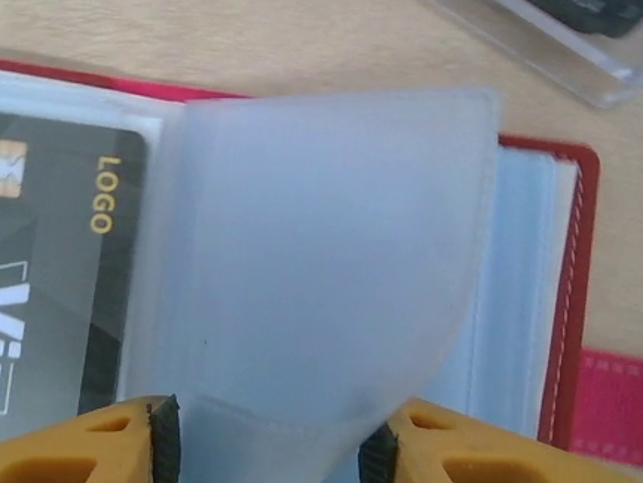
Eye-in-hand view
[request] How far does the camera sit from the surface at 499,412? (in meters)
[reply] 0.125
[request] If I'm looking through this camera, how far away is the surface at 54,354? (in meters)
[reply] 0.113
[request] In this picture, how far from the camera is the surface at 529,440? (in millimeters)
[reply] 78
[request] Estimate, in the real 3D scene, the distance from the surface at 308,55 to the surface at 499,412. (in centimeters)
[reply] 8.4
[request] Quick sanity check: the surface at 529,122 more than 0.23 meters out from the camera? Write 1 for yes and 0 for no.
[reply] 0
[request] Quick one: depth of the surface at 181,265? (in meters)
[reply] 0.116
